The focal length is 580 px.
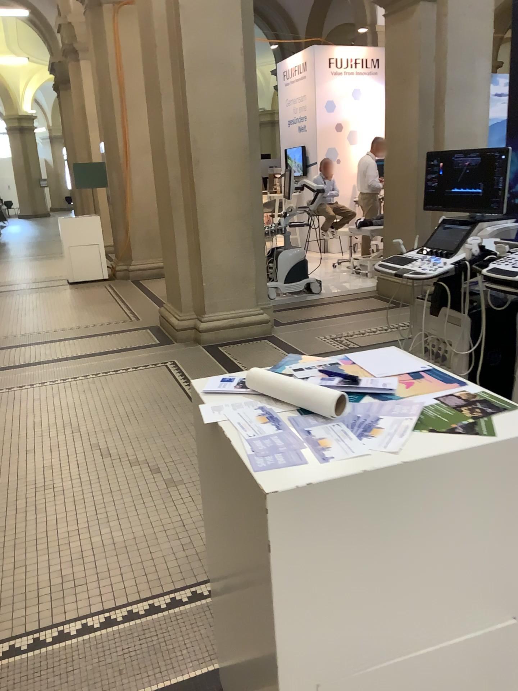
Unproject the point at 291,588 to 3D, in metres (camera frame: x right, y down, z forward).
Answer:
(0.05, 0.42, 0.99)

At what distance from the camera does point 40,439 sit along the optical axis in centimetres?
352

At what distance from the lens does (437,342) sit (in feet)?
11.4

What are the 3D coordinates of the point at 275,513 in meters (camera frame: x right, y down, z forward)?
(0.02, 0.28, 0.94)

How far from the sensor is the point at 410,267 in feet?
10.6

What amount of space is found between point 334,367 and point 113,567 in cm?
144

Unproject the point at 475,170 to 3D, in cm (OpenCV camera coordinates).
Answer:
(118, -95, 317)

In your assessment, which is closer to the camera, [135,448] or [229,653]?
[229,653]

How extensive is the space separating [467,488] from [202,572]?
1471 mm

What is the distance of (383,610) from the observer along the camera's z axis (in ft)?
3.53

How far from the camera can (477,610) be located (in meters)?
1.16

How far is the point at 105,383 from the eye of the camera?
444cm

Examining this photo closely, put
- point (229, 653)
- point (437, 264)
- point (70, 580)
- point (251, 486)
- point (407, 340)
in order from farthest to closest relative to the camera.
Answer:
point (407, 340)
point (437, 264)
point (70, 580)
point (229, 653)
point (251, 486)

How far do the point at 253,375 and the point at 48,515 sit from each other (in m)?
1.84

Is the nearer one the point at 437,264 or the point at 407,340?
the point at 437,264

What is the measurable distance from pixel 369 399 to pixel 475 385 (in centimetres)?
25

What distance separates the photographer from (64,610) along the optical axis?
2.10 meters

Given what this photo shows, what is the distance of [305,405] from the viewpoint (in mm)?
1221

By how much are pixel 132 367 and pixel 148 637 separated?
9.85 feet

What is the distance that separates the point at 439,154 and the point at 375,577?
2.90 meters

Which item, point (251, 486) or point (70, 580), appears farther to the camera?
point (70, 580)

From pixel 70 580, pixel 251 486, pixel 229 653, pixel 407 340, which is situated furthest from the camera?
pixel 407 340

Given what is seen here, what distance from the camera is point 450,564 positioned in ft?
3.62
